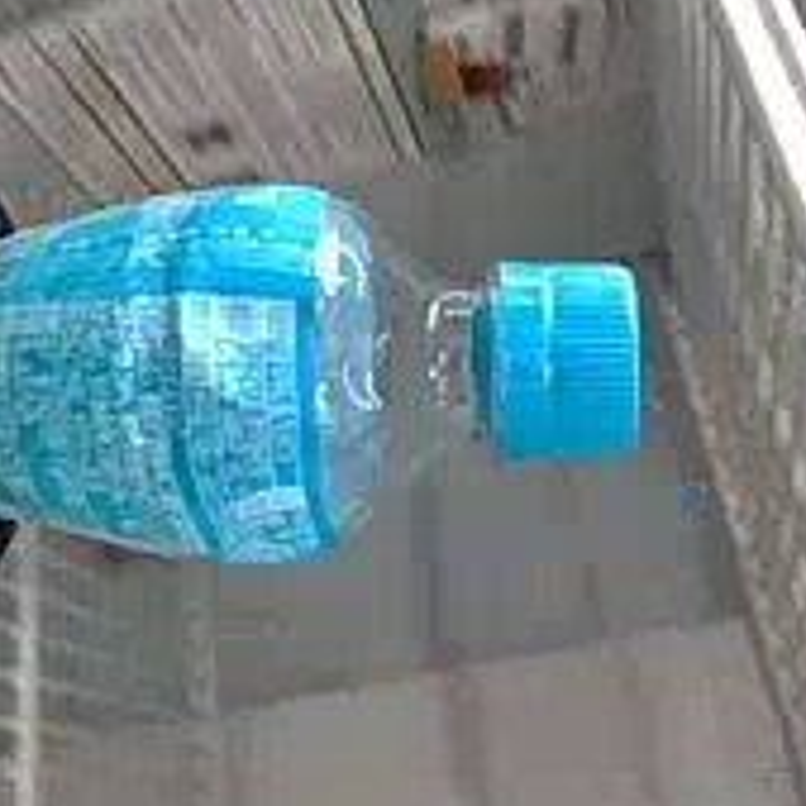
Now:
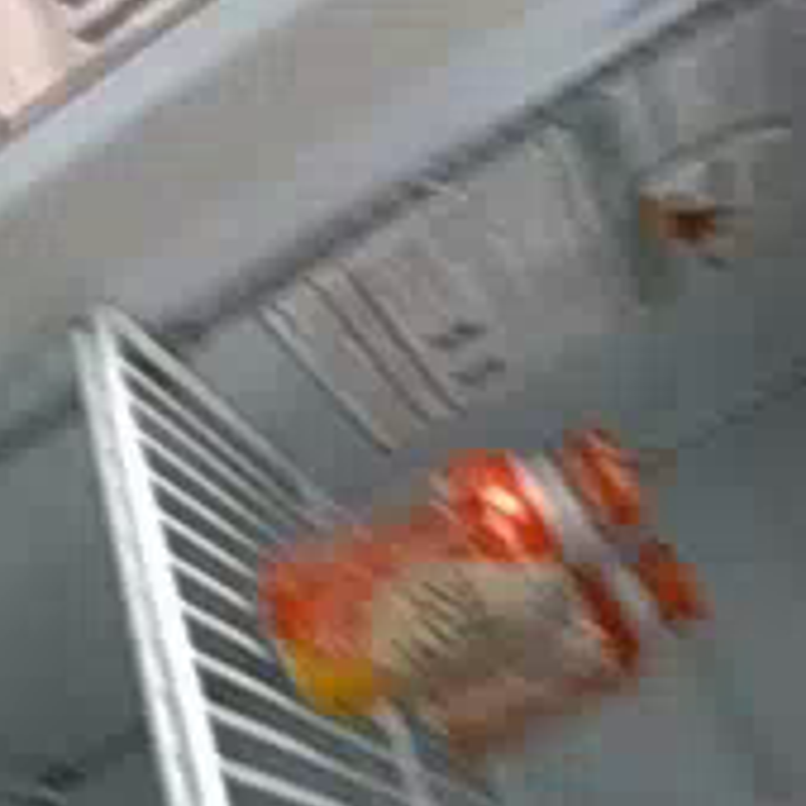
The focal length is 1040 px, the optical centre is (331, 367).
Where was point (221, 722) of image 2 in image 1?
out of view
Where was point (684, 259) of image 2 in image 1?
[468, 117]
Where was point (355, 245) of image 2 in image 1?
[80, 7]
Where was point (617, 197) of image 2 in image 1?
[399, 29]
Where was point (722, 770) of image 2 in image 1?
[391, 624]
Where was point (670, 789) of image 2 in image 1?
[338, 629]
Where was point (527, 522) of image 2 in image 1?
hidden
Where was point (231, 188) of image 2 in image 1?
out of view
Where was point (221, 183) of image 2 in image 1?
out of view
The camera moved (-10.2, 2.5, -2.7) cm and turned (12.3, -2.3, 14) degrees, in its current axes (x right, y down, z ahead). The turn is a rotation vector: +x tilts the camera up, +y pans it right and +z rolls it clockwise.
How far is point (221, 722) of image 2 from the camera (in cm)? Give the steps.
Match in image 1: out of view, so can't triangulate
Estimated depth ≈ 29.5 cm
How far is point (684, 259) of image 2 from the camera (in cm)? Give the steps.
Match in image 1: (468, 117)
Lens distortion: small
With the camera's turn undone = (468, 117) rotated by (-12.3, 2.3, -14) degrees = (469, 312)
Disparity in x = 469 - 684 = -215 px
Pixels from centre = 469 - 331 = 138 px
Depth = (focal length * move right - pixels from centre * move ahead) / disparity = (1040 * (-10.2) - 138 * (-2.7)) / (-215) = (-10608 - (-372.6)) / (-215) = -10235.4 / (-215) = 47.6 cm
